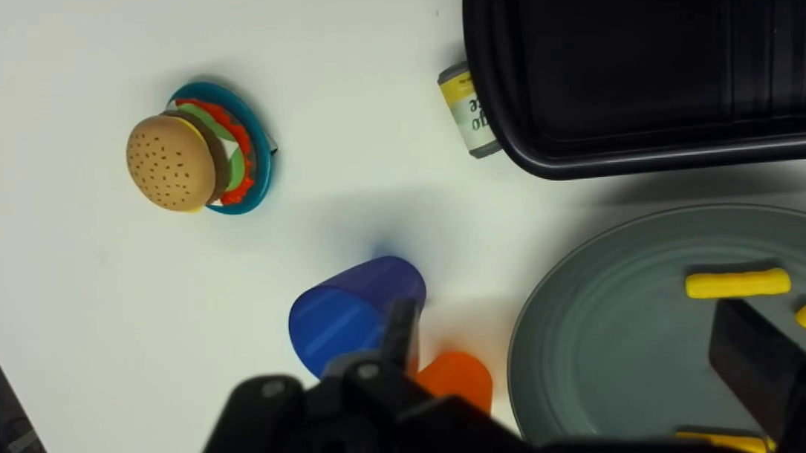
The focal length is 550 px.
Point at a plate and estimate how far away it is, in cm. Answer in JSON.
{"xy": [612, 376], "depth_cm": 37.1}
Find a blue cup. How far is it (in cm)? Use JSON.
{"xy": [338, 313], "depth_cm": 33.3}
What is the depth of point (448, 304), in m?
0.401
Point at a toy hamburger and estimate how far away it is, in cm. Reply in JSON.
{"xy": [196, 153], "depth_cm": 35.0}
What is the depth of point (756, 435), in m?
0.355
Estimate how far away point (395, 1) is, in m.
0.328
